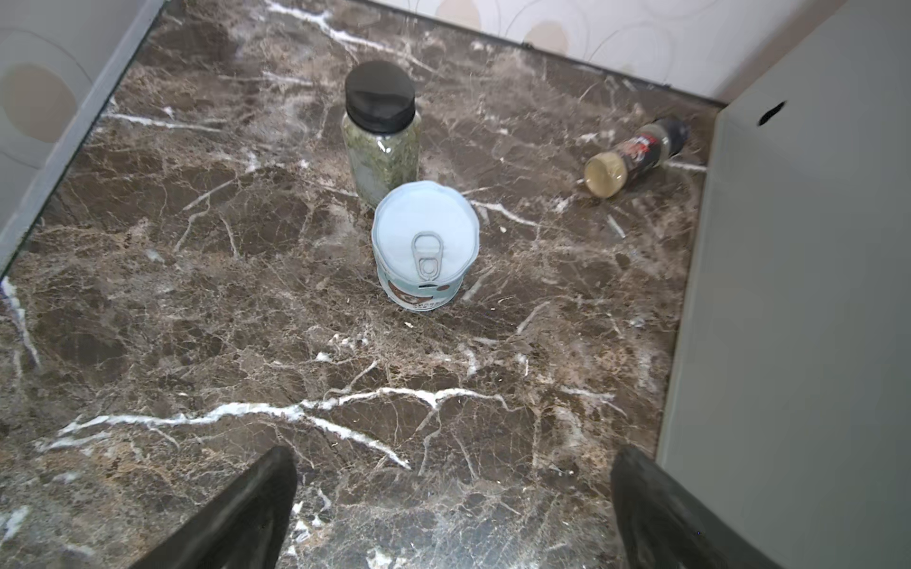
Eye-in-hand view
Operator: gripper axis vs the black-lidded jar: inside 2 inches?
Robot: no
Operator: what's the side-to-side gap from the fingers to the small bottle
(in inches) No need to be exact. Say it as you would aloud.
Robot: right seven inches
Operator: What direction, left or right, puts the gripper in line with the tenth tin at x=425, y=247?
Robot: left
Operator: Ignoring left-right and up-down, how far ahead of the fingers along the gripper's axis is the tenth tin, in inches? No need to be exact. Say it as you would aloud.
Robot: six inches
